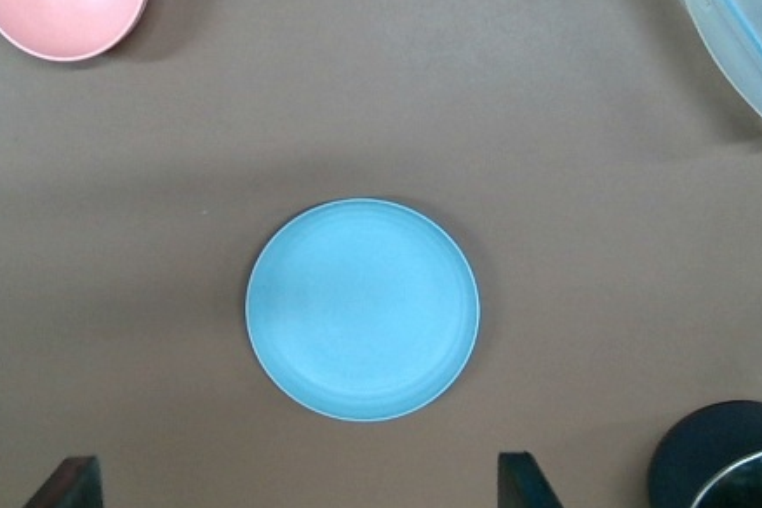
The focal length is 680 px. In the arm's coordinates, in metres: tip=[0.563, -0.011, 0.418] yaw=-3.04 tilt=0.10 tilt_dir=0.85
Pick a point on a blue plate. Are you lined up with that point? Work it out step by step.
Blue plate: pixel (364, 293)
Spot straight below the gripper: (366, 198)
Offset right in the picture ≈ -0.002 m
Offset up in the picture ≈ -0.085 m
Picture right, in the arm's axes = (cos(yaw), sin(yaw)) = (cos(-3.04), sin(-3.04)) = (-0.995, -0.101)
Picture up, in the arm's axes = (-sin(yaw), cos(yaw)) = (0.101, -0.995)
Move = offset right × picture right + offset up × picture up = -0.002 × (-0.995, -0.101) + (-0.085) × (0.101, -0.995) = (-0.007, 0.085) m
New position = tip + move = (0.563, -0.011) + (-0.007, 0.085) = (0.556, 0.074) m
Distance to move = √((-0.007)² + 0.085²) = 0.085 m
Lined up (within 0.02 m)? 0.085 ≥ 0.02, so no
